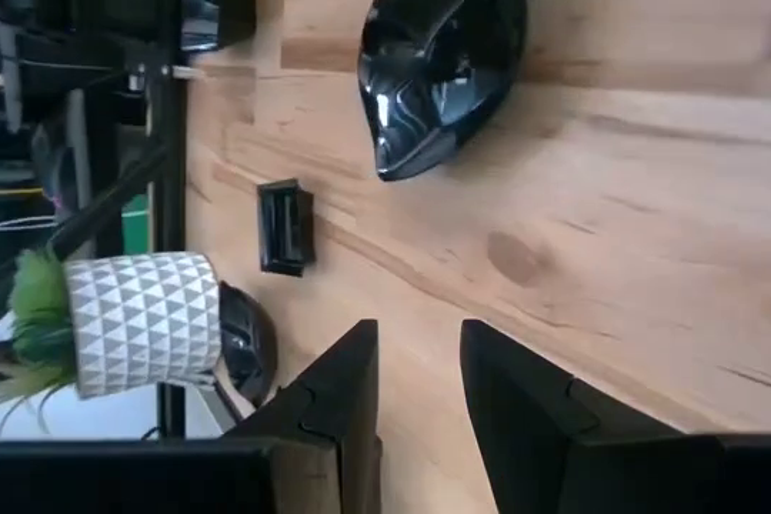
Report the depth value at the wavy plate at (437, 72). The camera is 17.1 centimeters from the wavy plate.
left/right + up/down from the gripper axis to the wavy plate Correction is 1.0 centimeters right and 6.0 centimeters up.
